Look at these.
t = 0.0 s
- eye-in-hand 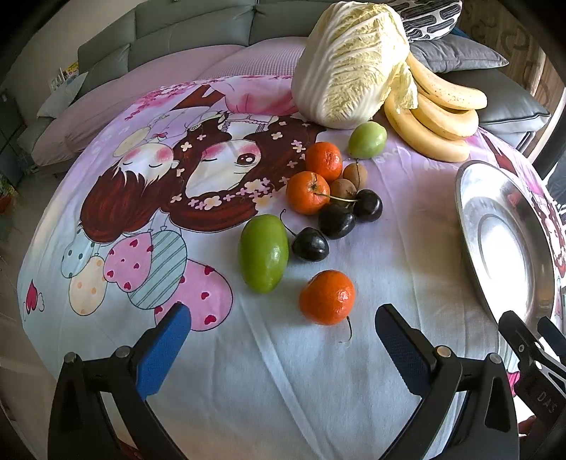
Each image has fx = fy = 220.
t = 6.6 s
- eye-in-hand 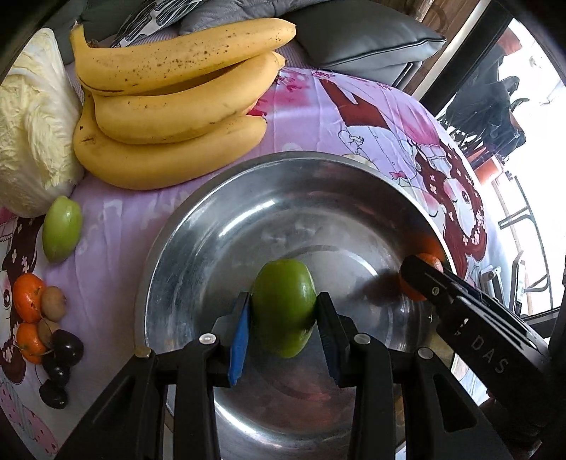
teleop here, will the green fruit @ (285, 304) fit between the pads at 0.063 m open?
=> yes
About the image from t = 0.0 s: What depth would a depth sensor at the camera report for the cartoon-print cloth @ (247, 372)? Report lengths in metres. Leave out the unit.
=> 0.13
